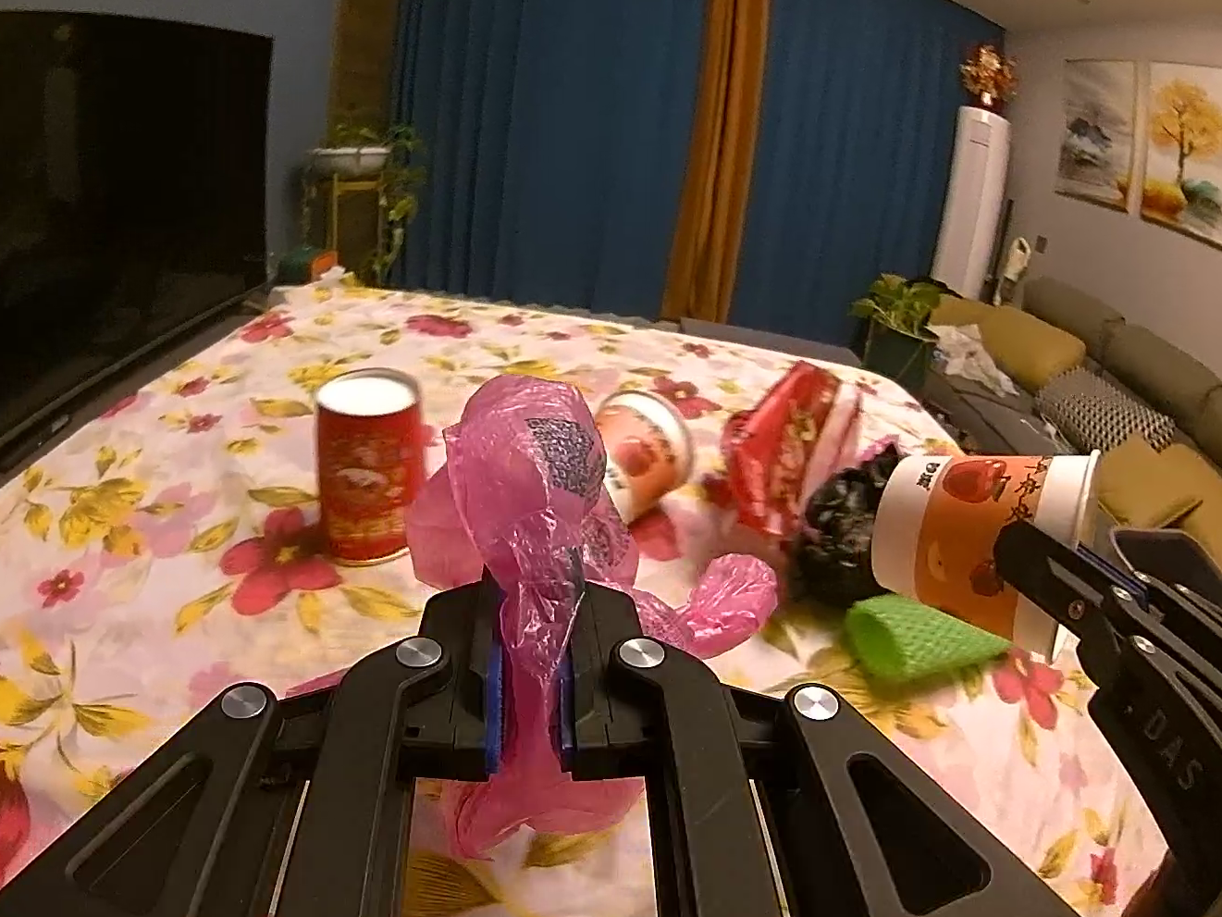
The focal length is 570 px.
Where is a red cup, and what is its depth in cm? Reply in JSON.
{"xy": [364, 480], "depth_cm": 25.8}
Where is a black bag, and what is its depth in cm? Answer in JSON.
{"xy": [838, 539], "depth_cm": 25.4}
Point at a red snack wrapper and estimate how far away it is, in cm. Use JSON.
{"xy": [791, 458], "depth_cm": 31.3}
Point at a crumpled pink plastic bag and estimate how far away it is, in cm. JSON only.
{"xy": [527, 492], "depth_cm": 9.5}
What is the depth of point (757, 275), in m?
2.889
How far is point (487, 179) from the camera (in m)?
2.886
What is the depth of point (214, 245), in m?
1.355
